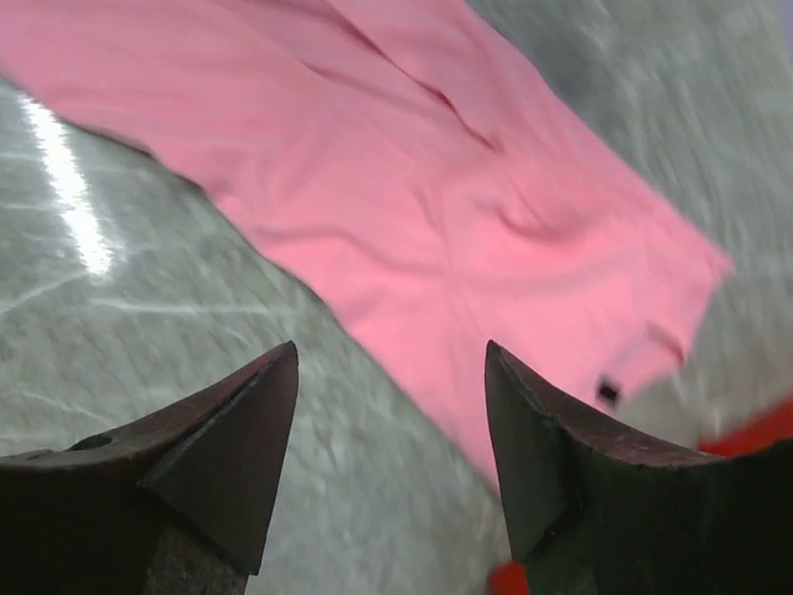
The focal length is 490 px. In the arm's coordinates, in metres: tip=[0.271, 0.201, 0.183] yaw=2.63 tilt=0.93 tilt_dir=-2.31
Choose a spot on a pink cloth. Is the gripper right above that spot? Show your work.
Pink cloth: pixel (381, 143)
Spot straight below the gripper: (321, 328)
Offset right in the image ≈ 0.037 m
Offset up in the image ≈ 0.124 m
Image right, in the arm's axes = (cos(yaw), sin(yaw)) = (cos(2.63), sin(2.63)) = (-0.872, 0.490)
Image up, in the arm's axes = (-sin(yaw), cos(yaw)) = (-0.490, -0.872)
Move = offset right × image right + offset up × image up = 0.037 × (-0.872, 0.490) + 0.124 × (-0.490, -0.872) = (-0.093, -0.090) m
Target = tip + move = (0.271, 0.201) + (-0.093, -0.090) = (0.178, 0.111) m
Length of the move = √((-0.093)² + (-0.090)²) = 0.129 m
Lined up (within 0.02 m)? 0.129 ≥ 0.02, so no
